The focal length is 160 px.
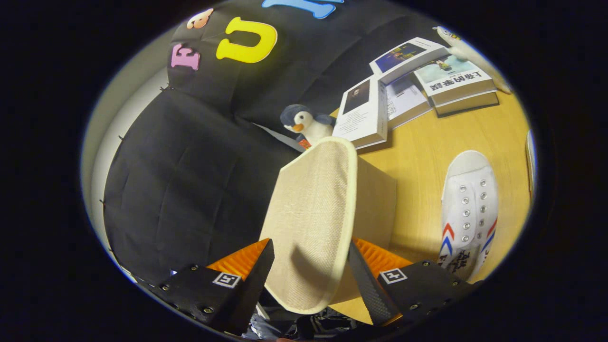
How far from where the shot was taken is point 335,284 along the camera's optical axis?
0.325 feet

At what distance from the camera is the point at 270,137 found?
1169 millimetres

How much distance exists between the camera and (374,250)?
0.104 metres

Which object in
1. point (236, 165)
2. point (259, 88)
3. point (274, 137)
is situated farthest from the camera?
point (274, 137)

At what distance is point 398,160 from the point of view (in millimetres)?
292

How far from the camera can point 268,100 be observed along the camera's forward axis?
2.691ft

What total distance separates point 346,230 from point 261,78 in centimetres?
87.6

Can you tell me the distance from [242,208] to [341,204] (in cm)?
90.7

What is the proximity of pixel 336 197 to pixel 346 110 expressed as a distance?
15.61 inches

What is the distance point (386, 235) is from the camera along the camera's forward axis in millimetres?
224

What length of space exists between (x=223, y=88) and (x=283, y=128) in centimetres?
57.4

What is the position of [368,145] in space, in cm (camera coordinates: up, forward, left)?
(8.7, 34.1, -14.0)

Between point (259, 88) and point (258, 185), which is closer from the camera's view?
point (259, 88)

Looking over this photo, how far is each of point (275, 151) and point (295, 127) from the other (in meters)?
0.723

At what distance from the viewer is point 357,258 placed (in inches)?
3.92

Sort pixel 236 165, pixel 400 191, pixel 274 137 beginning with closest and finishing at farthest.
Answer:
pixel 400 191, pixel 236 165, pixel 274 137

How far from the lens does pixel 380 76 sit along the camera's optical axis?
27.0cm

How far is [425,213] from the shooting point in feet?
0.650

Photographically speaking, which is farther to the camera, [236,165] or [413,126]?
[236,165]

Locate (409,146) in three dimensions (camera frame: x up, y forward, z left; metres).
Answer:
(0.075, 0.274, -0.211)

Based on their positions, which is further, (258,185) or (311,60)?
(258,185)

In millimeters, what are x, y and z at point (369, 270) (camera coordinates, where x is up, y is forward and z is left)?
(-69, 79, -39)
